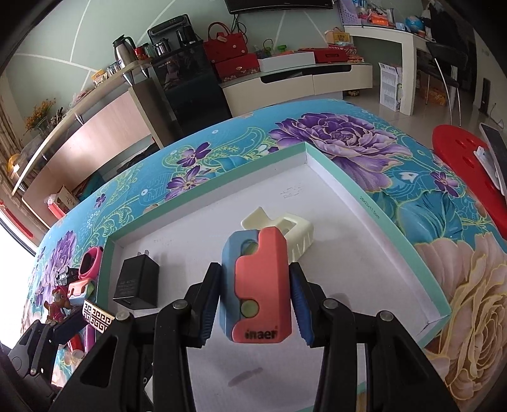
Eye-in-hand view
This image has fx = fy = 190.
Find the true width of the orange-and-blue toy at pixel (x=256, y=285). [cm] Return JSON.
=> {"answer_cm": 3.7}
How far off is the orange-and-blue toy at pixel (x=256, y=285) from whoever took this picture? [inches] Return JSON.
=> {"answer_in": 3.8}
